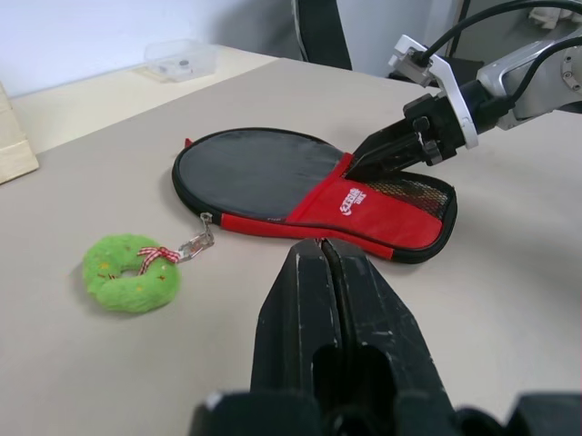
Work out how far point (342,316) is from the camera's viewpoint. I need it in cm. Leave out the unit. 6.5
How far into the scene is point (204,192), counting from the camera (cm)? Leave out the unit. 34.7
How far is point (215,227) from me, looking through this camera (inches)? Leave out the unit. 12.7
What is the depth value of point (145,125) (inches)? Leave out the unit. 19.6
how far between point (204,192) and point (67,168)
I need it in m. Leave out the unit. 0.183
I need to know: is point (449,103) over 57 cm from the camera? No.
